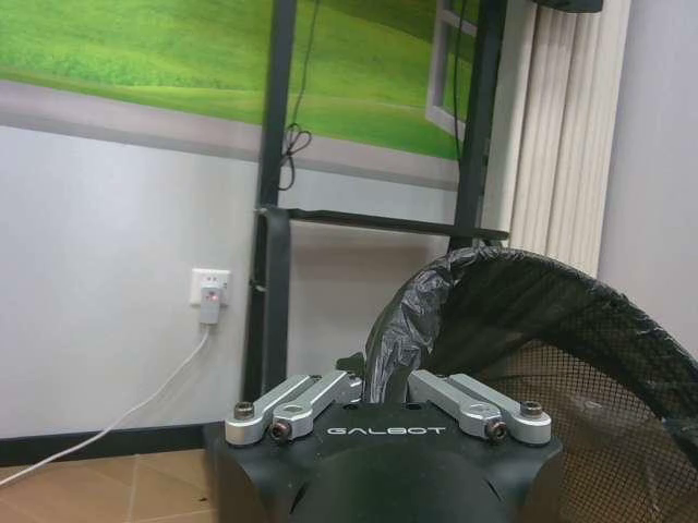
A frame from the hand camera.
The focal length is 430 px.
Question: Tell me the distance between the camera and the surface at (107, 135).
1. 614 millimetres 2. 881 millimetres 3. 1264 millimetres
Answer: 2.

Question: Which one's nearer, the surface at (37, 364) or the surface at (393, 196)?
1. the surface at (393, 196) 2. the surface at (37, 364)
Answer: 2.

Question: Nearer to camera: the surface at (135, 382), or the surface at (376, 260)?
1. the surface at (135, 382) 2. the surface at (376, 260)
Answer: 1.

